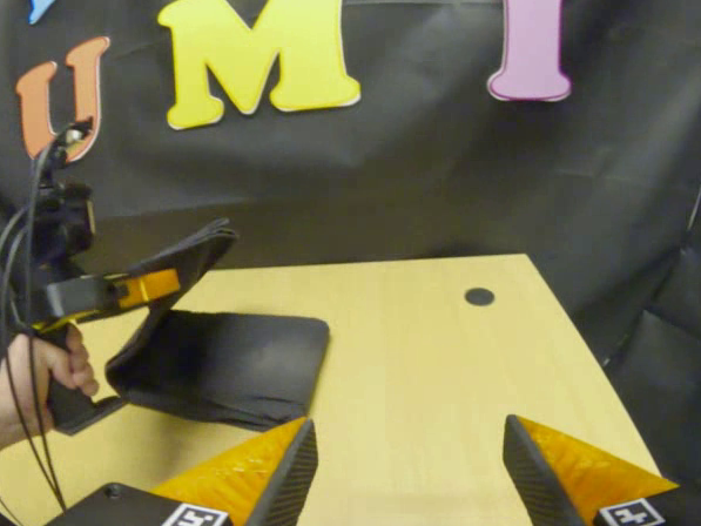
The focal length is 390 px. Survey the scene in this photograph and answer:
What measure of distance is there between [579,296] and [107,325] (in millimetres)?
1070

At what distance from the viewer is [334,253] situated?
77.5cm

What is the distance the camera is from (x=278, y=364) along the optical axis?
51.8cm

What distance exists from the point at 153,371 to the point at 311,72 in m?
0.601

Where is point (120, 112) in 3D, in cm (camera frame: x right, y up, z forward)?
(-47.7, 34.0, 60.3)

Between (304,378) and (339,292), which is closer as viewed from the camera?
(304,378)

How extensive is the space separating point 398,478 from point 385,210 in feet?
1.706

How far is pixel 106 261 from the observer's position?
0.791m

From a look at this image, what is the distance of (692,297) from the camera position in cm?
57.7

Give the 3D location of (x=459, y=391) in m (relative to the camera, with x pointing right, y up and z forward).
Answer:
(0.153, -0.211, 0.501)

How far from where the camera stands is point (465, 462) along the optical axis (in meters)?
0.403

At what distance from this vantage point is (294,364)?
52.1 centimetres

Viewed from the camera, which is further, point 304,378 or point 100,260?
point 100,260

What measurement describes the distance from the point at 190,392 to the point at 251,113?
1.719ft

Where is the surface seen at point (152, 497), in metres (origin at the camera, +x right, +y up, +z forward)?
(-0.058, -0.071, 0.075)

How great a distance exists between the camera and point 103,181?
682 millimetres

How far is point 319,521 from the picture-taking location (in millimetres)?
345

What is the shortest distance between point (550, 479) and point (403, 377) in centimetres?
46.9

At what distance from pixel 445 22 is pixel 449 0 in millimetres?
53

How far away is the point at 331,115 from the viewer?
0.615 metres
